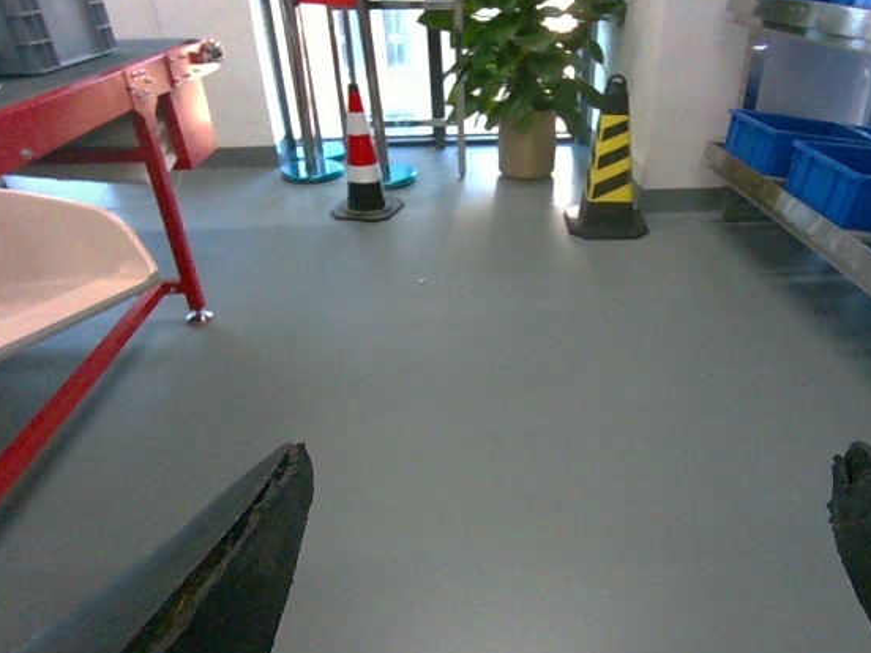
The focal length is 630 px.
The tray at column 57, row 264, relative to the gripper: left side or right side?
left
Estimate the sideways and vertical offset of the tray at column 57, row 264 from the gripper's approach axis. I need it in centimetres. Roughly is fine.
left 22 centimetres, down 5 centimetres
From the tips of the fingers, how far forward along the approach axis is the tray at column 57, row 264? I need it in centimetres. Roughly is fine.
approximately 18 centimetres
